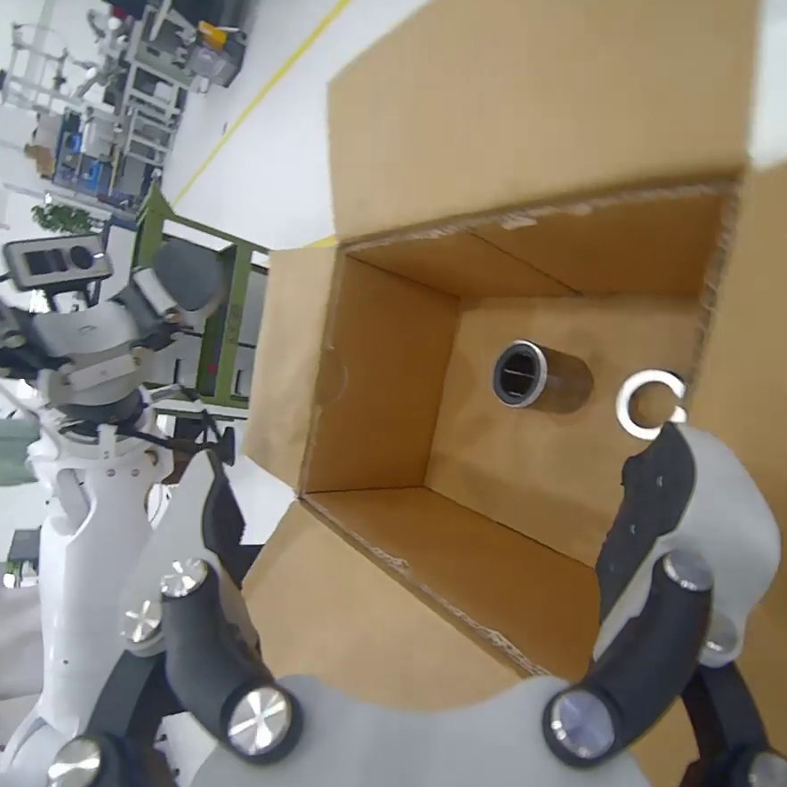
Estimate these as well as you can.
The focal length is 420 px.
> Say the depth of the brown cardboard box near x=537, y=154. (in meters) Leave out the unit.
0.198
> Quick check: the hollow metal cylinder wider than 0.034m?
yep
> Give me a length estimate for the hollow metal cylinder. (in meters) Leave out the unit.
0.084
